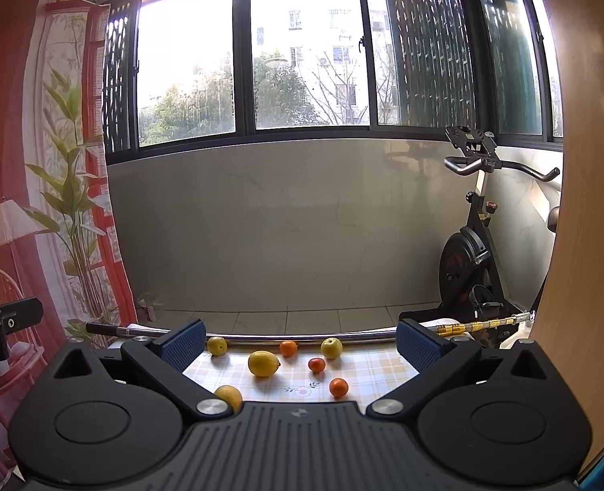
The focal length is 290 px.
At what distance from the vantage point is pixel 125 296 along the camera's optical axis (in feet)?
3.533

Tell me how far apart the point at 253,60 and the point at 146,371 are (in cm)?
181.9

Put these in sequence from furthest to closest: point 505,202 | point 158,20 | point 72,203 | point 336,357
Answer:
point 158,20 > point 505,202 > point 72,203 > point 336,357

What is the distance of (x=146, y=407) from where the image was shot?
5.1cm

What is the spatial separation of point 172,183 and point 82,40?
3.181 ft

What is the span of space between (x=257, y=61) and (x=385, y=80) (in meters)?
0.754

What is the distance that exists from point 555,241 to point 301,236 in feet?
4.310

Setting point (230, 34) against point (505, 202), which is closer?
point (505, 202)

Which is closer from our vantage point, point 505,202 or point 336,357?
point 336,357

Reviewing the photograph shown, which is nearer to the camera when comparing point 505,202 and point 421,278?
point 505,202

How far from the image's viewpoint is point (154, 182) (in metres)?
1.552

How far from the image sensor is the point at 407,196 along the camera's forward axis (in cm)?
154.3

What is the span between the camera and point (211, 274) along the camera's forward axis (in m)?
1.703

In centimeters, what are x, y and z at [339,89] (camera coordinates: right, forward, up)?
(21.6, 153.4, 88.9)

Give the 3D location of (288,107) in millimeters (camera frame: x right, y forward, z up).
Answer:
(-74, 1574, 784)

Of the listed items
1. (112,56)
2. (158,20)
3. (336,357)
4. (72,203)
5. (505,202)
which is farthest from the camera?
(112,56)

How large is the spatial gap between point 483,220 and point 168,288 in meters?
1.780

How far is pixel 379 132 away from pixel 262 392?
4.735 ft

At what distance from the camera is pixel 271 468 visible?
0.129 ft

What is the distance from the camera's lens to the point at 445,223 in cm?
157.7

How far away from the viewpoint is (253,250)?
1.652 metres

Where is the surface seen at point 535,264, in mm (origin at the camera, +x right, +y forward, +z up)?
(1056, 1042, -81)

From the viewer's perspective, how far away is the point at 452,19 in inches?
54.24
